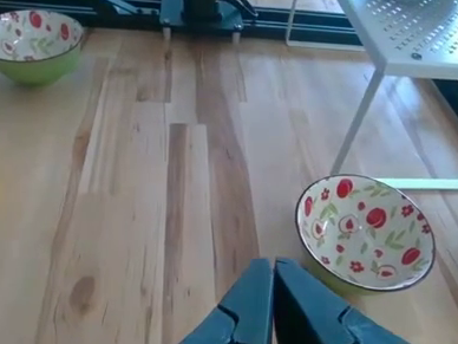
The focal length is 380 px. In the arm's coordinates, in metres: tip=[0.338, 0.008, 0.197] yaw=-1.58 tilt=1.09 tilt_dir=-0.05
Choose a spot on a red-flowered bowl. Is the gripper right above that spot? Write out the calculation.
Red-flowered bowl: pixel (364, 228)
Where the gripper would land: below the picture
Offset right in the picture ≈ 0.129 m
Offset up in the picture ≈ 0.177 m
Picture right, in the arm's axes = (cos(yaw), sin(yaw)) = (cos(-1.58), sin(-1.58)) = (-0.009, -1.000)
Picture up, in the arm's axes = (-sin(yaw), cos(yaw)) = (1.000, -0.009)
Move = offset right × picture right + offset up × picture up = 0.129 × (-0.009, -1.000) + 0.177 × (1.000, -0.009) = (0.176, -0.131) m
New position = tip + move = (0.338, 0.008) + (0.176, -0.131) = (0.514, -0.123) m
Distance to move = √(0.176² + (-0.131)²) = 0.219 m
Lined up (within 0.02 m)? 0.219 ≥ 0.02, so no
